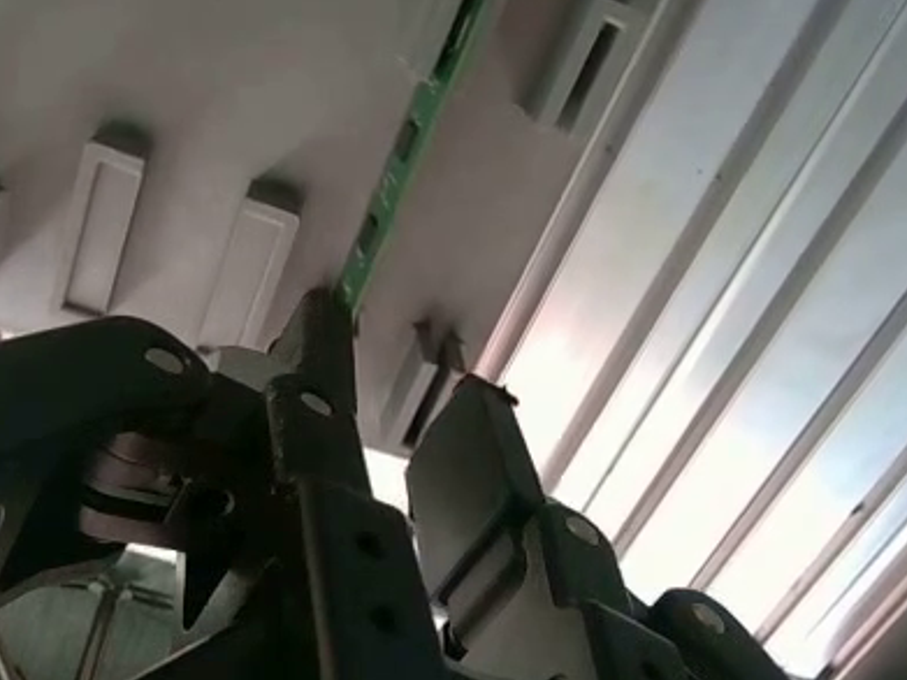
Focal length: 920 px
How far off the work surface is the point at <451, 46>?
Relative to the work surface, the height of the point at <451, 46> is 2 centimeters.

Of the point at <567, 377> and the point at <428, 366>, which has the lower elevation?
Of the point at <567, 377> and the point at <428, 366>, the point at <567, 377> is lower.

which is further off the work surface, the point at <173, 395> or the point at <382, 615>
The one that's higher is the point at <382, 615>.

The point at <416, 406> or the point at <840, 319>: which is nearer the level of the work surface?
The one that's lower is the point at <840, 319>.

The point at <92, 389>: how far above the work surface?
Relative to the work surface, the height of the point at <92, 389> is 19 centimeters.

